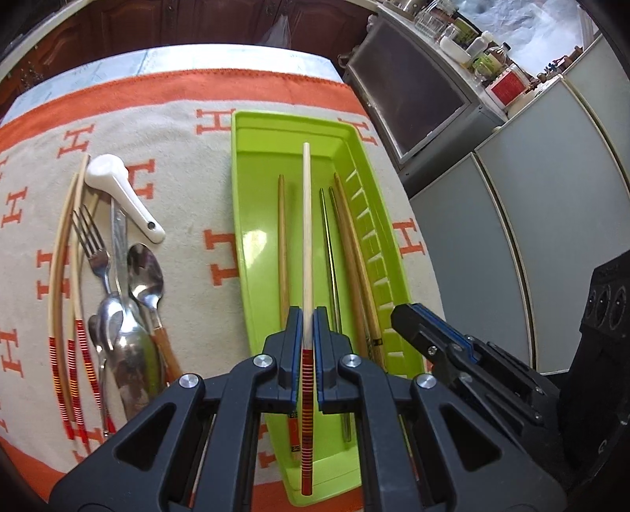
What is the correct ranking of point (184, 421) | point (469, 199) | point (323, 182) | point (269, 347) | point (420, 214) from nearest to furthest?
point (184, 421)
point (269, 347)
point (323, 182)
point (469, 199)
point (420, 214)

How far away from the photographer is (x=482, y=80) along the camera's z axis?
1.559 ft

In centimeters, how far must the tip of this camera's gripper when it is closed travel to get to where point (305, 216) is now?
6.1

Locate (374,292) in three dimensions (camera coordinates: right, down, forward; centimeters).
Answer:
(5.6, 3.8, 19.8)

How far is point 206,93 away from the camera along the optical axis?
0.227 meters

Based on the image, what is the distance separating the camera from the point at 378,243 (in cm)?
19.3

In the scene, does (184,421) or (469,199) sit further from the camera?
(469,199)

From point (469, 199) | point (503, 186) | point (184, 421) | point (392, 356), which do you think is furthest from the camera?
point (469, 199)

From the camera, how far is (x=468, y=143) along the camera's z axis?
504 millimetres

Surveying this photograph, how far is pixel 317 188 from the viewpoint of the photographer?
0.227m

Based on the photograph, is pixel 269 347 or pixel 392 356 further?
pixel 392 356

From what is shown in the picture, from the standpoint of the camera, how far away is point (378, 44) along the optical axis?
639mm

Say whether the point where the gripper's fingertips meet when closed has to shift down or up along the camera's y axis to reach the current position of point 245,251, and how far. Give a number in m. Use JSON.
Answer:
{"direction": "up", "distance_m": 0.032}

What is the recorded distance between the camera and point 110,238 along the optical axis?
0.483ft

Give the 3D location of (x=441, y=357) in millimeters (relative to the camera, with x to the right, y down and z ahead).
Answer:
(66, 54, 97)

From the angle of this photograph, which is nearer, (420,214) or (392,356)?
(392,356)

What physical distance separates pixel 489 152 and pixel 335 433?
0.608m

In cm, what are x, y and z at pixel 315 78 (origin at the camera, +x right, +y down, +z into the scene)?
(1.0, -25.4, 30.1)

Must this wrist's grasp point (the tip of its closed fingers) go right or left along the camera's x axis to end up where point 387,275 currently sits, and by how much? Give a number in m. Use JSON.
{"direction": "right", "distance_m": 0.063}

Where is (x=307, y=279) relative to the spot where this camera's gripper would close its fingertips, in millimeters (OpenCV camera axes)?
(0, -17, 9)

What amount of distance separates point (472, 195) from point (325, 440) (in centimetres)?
57.6

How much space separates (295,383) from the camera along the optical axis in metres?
0.073

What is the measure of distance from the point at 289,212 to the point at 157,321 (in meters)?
0.139

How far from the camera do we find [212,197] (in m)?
0.190

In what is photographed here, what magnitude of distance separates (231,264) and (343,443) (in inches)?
6.94

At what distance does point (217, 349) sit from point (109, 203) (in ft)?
0.507

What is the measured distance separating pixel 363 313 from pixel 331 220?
0.287 feet
